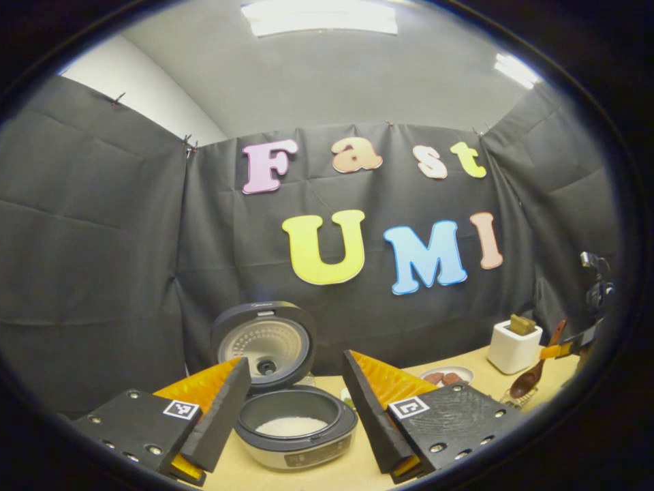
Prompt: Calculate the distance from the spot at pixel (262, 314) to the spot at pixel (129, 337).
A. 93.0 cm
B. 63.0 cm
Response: B.

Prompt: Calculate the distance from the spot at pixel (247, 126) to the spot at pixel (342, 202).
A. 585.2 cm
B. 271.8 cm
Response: B.

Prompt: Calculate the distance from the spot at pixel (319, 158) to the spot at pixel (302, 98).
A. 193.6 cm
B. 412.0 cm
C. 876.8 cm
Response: A.

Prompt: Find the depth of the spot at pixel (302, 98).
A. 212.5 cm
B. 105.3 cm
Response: A.

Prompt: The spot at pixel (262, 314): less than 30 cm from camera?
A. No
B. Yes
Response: A.

